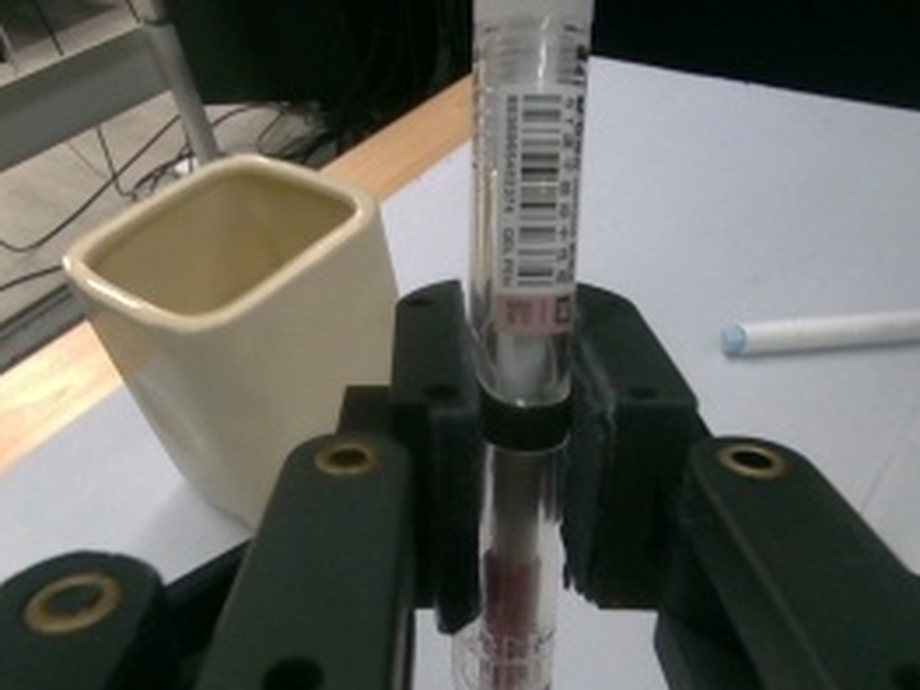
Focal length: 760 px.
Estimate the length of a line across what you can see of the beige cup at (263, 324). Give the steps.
Physical span ≈ 9.4 cm
Edges: (138, 398), (386, 254)
Span in the image = sqrt((386 - 138)^2 + (398 - 254)^2) = 287 px
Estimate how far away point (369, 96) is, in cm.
181.8
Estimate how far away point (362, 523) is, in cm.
7.0
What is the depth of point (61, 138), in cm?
160.7
